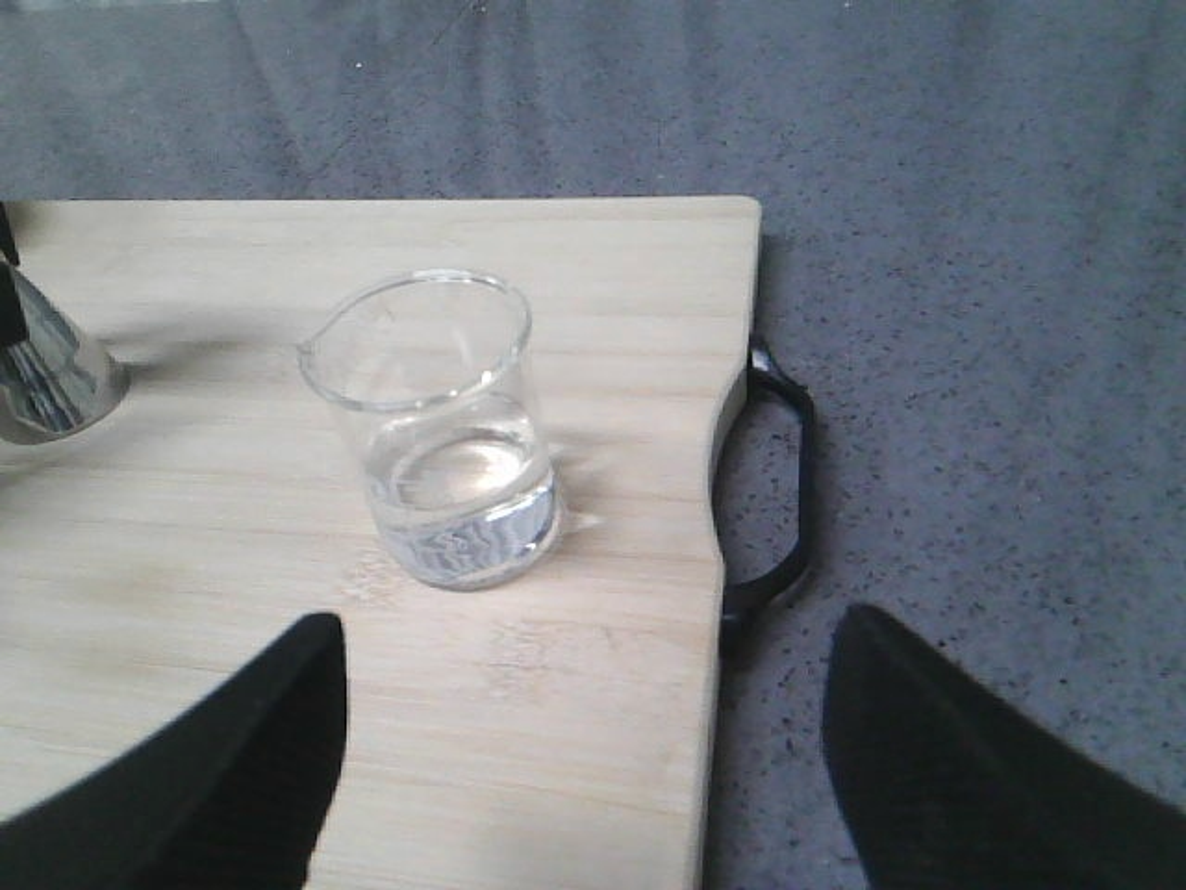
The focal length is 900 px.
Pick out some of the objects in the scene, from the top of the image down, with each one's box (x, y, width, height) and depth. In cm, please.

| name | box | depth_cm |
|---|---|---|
| light wooden board | [0, 197, 760, 693] | 18.5 |
| shiny metal cup | [0, 267, 128, 178] | 27.1 |

